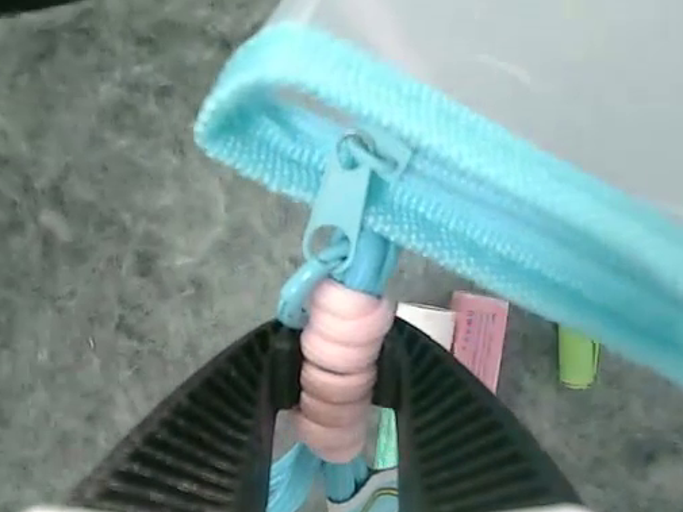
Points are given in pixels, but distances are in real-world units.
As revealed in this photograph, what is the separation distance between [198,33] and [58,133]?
0.06 meters

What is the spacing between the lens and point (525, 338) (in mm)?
217

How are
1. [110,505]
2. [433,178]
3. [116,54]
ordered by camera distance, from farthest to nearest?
[116,54] → [433,178] → [110,505]

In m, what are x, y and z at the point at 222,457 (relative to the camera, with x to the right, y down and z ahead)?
(-0.018, 0.030, 0.093)

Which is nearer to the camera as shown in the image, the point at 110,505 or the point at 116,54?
the point at 110,505

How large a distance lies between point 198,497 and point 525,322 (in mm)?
157

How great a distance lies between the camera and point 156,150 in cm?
21.3

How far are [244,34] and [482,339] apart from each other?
134 millimetres

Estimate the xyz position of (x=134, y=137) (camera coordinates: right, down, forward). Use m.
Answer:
(-0.071, -0.041, 0.213)

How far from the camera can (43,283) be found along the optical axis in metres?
0.21

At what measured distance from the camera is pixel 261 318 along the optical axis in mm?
214

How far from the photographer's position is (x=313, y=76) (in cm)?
9.7

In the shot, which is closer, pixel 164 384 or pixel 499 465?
pixel 499 465

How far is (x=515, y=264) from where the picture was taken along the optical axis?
0.360 ft

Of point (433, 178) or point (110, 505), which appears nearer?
point (110, 505)

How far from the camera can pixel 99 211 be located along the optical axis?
21.3cm

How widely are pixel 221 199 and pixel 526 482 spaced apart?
154mm

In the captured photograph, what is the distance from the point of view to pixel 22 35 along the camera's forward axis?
0.21m

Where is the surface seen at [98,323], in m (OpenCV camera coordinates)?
(-0.082, 0.023, 0.213)

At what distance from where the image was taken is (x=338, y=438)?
0.419 ft

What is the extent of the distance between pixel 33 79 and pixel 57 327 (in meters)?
0.09

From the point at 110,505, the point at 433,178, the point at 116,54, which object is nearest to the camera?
the point at 110,505

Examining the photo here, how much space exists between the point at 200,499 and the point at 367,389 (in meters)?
0.05
